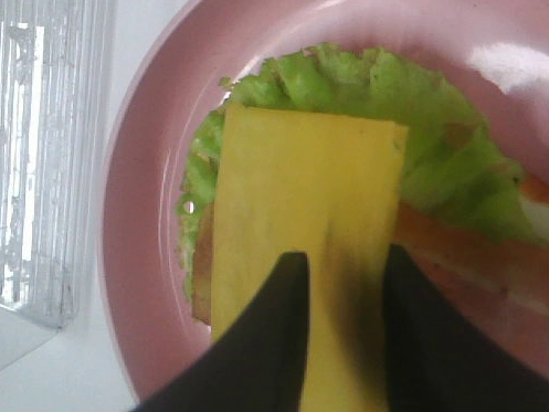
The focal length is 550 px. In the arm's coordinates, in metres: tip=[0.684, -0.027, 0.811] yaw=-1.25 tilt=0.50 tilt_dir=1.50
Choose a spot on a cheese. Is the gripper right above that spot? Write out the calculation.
Cheese: at (299, 188)
Where the gripper would land: (332, 287)
Offset right in the image ≈ -0.015 m
Offset up in the image ≈ 0.018 m
Image right, in the arm's axes = (cos(yaw), sin(yaw)) = (cos(-1.25), sin(-1.25)) = (0.315, -0.949)
Image up, in the arm's axes = (-sin(yaw), cos(yaw)) = (0.949, 0.315)
Move = offset right × image right + offset up × image up = -0.015 × (0.315, -0.949) + 0.018 × (0.949, 0.315) = (0.012, 0.020) m
New position = tip + move = (0.684, -0.027) + (0.012, 0.020) = (0.696, -0.007) m
Length of the move = √(0.012² + 0.020²) = 0.023 m
Lined up (within 0.02 m)? 0.023 ≥ 0.02, so no
